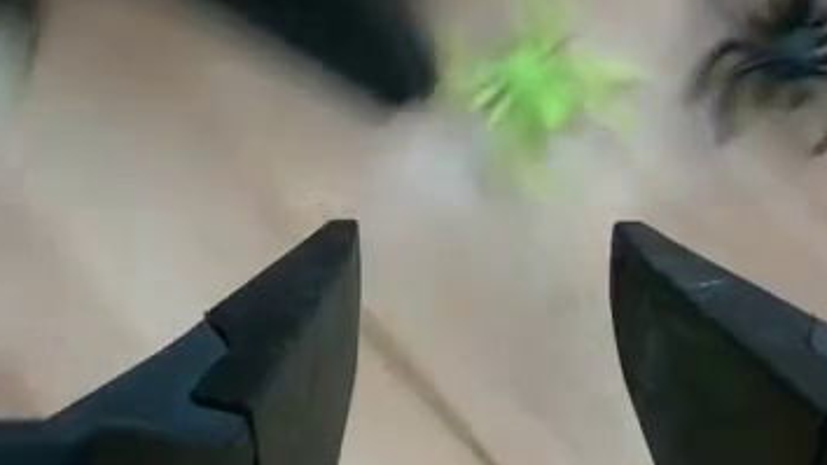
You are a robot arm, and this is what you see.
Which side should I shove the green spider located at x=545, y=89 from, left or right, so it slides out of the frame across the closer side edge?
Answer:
left
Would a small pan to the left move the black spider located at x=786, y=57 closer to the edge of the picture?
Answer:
yes
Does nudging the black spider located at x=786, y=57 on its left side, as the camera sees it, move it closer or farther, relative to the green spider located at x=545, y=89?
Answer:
farther
